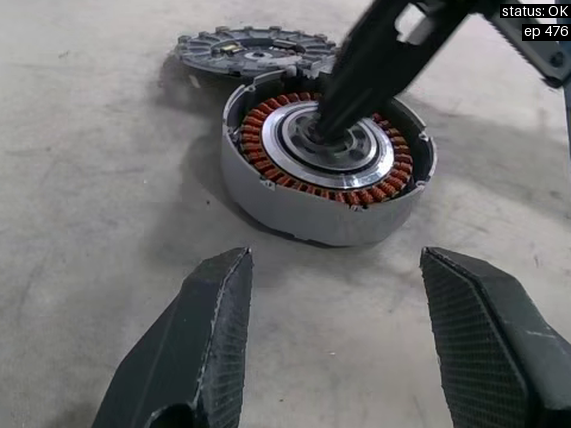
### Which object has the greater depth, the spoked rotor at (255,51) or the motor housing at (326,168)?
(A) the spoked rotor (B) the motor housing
A

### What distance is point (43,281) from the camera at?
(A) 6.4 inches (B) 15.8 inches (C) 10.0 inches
A

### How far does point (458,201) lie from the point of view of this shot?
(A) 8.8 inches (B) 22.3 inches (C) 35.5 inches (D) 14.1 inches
A

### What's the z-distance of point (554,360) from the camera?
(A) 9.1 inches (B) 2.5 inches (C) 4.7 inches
B

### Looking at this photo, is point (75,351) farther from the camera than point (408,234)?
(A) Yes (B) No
B

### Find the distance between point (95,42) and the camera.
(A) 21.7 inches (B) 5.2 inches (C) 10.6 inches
C

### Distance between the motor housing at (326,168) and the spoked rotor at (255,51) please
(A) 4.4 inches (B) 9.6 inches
A

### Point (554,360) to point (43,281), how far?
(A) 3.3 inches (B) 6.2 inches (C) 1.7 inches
B

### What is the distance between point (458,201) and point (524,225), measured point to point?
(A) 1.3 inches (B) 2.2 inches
A

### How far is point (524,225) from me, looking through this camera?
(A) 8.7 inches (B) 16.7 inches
A

